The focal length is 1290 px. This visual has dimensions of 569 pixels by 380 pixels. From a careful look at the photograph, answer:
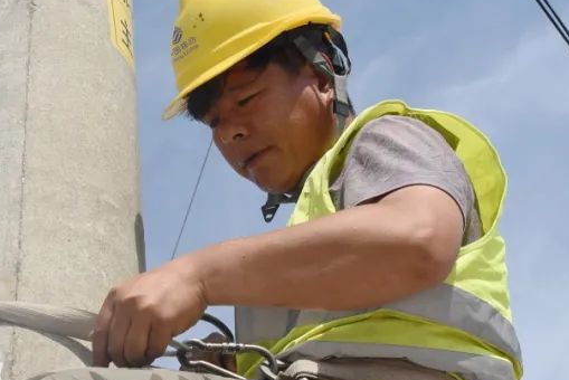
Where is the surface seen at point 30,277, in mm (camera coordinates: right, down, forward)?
(-444, 154, 2246)

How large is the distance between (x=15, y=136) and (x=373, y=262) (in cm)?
90

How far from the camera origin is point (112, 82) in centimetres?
271

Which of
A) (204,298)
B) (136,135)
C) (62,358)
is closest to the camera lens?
(204,298)

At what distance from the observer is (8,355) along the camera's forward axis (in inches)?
83.5

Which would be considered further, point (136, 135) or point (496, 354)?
point (136, 135)

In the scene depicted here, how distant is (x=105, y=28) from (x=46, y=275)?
2.42ft

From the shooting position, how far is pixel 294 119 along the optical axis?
7.86 ft

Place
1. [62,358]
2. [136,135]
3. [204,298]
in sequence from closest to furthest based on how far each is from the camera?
1. [204,298]
2. [62,358]
3. [136,135]

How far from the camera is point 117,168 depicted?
2559mm

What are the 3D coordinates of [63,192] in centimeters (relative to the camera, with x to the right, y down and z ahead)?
(-41, 1, 238)

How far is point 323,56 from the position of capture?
8.02ft

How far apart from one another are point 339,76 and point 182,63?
0.30 m

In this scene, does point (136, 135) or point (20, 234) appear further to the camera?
point (136, 135)

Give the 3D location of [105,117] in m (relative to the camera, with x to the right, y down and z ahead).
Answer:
(-0.36, -0.15, 2.60)

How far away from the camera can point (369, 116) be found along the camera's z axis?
2.16 m

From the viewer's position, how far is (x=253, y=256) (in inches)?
72.5

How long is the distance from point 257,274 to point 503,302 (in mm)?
477

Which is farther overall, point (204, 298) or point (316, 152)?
point (316, 152)

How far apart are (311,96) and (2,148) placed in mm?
593

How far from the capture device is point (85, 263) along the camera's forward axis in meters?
2.31

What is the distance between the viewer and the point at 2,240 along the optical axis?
90.1 inches

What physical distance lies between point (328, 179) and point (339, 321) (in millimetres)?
251
